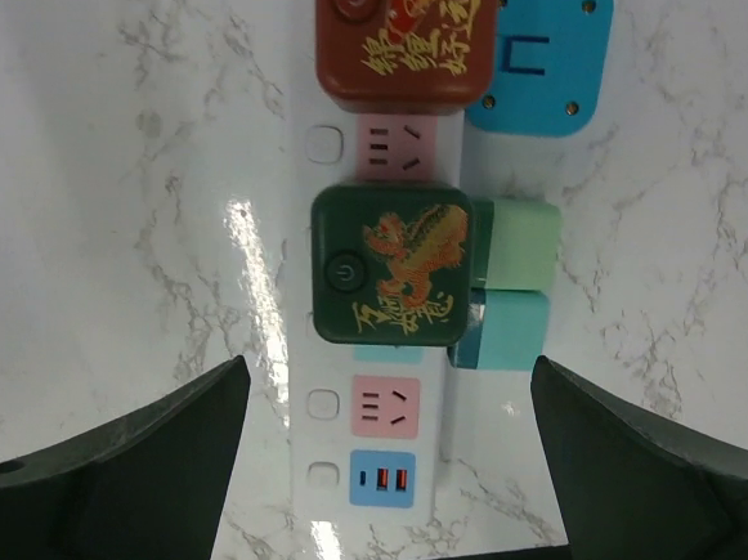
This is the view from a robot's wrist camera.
1. If the red plug at [399, 44] were turned to face away from the blue adapter, which way would it face in the image, right or left?
left
2. To shift the view from the dark green plug at [393, 264] toward the blue adapter, should the camera pan right or left?
right
3. If a ripple spread out evenly in all directions from the camera, which object would it pass second, the red plug at [399, 44] or the white power strip?
the white power strip
